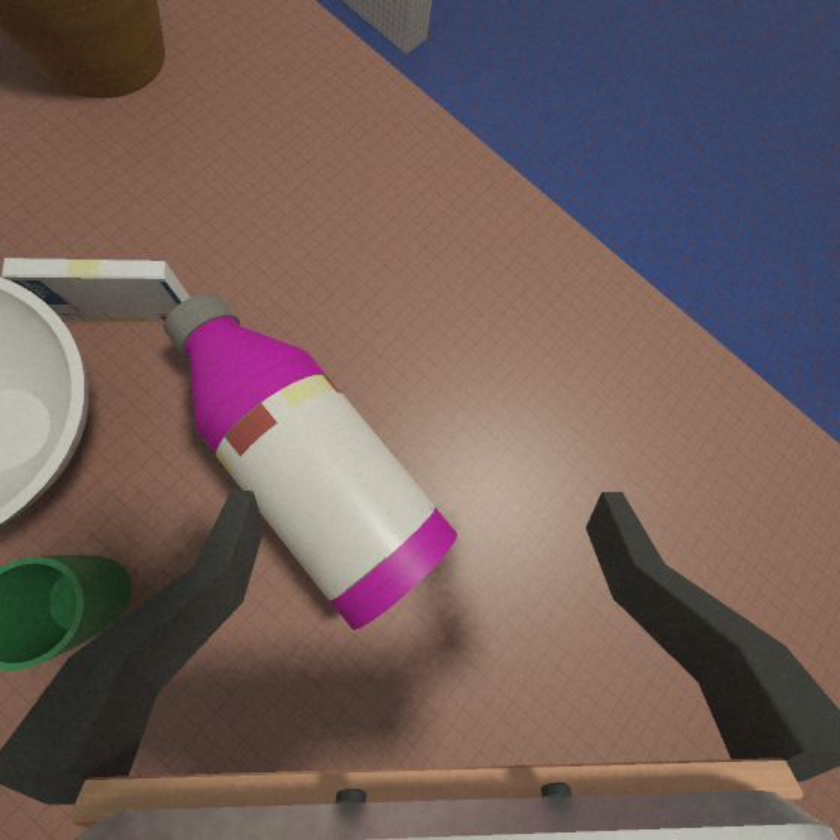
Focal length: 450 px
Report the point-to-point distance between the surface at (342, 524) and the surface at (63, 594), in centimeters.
13.7
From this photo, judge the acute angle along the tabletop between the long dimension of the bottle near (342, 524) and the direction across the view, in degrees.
50
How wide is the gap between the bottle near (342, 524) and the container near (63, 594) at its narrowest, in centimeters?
6.3
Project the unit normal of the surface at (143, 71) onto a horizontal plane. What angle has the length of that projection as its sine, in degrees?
77
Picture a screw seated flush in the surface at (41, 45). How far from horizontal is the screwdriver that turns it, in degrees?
11
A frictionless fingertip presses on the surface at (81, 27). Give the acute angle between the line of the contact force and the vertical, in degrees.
81
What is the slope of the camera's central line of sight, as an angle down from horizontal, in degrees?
74
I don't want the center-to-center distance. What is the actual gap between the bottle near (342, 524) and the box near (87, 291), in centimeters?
1.5
